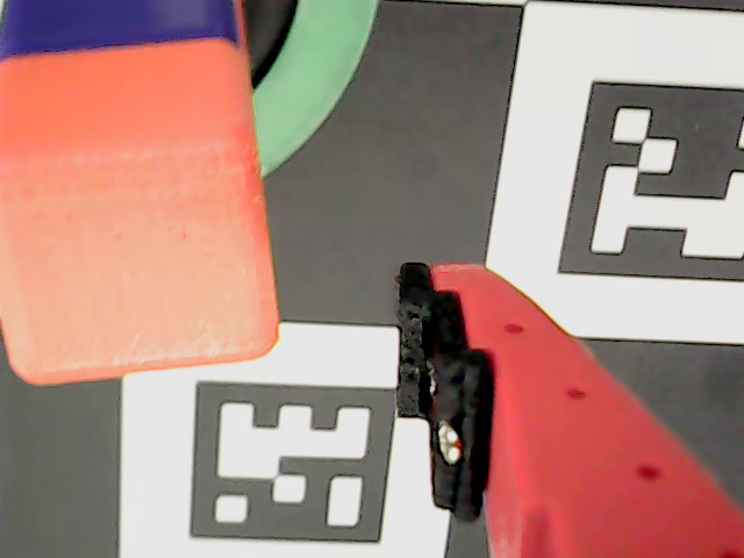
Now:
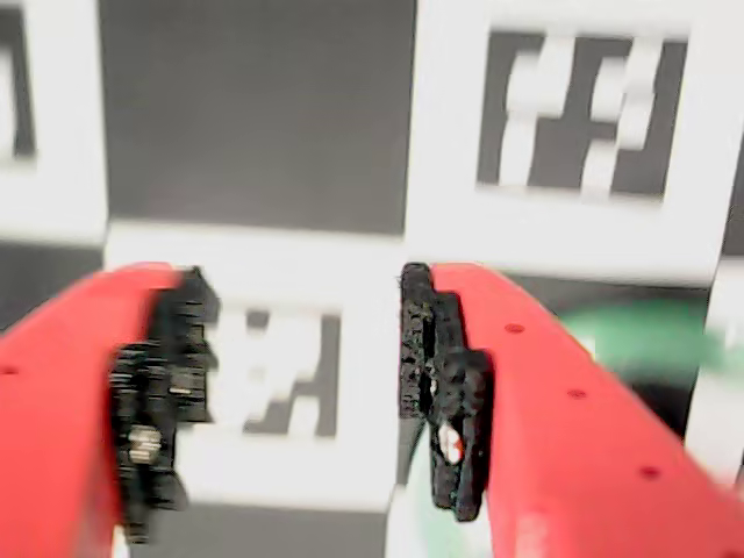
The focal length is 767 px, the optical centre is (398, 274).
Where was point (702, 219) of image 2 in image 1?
out of view
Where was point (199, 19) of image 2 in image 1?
out of view
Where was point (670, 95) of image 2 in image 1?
out of view
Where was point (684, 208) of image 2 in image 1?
out of view
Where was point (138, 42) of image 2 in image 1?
out of view
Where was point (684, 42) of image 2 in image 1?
out of view
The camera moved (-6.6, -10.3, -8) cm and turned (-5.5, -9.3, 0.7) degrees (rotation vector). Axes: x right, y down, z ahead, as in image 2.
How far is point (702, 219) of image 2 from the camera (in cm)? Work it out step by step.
Match in image 1: out of view, so can't triangulate
Depth by eye ~ 17.8 cm
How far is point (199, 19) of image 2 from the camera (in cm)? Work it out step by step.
Match in image 1: out of view, so can't triangulate
Depth by eye ~ 16.4 cm
